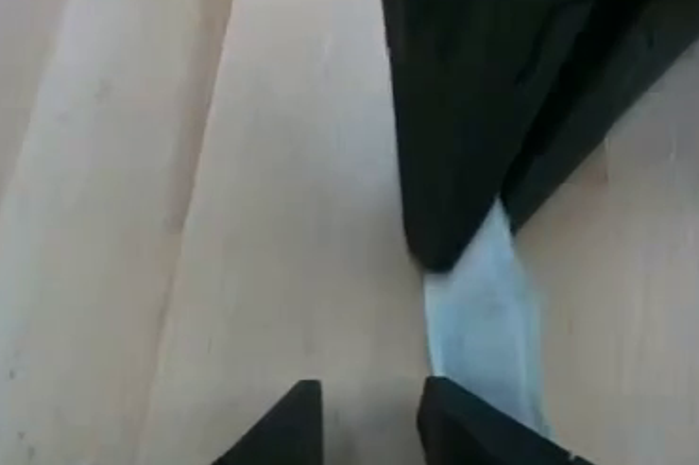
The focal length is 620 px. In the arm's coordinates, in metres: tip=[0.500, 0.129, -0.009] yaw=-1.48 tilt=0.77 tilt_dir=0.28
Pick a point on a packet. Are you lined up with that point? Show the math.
Packet: pixel (486, 331)
Going straight down, the gripper lands at: (390, 415)
Error right in the picture ≈ 0.018 m
Error up in the picture ≈ 0.012 m
Picture right, in the arm's axes = (cos(yaw), sin(yaw)) = (cos(-1.48), sin(-1.48)) = (0.091, -0.996)
Picture up, in the arm's axes = (-sin(yaw), cos(yaw)) = (0.996, 0.091)
Move = error right * picture right + error up * picture up = 0.018 * (0.091, -0.996) + 0.012 * (0.996, 0.091) = (0.014, -0.017) m
New position = tip + move = (0.500, 0.129) + (0.014, -0.017) = (0.514, 0.112) m
Length of the move = sqrt(0.014^2 + (-0.017)^2) = 0.022 m
Lined up (within 0.02 m)? 0.022 >= 0.02, so no
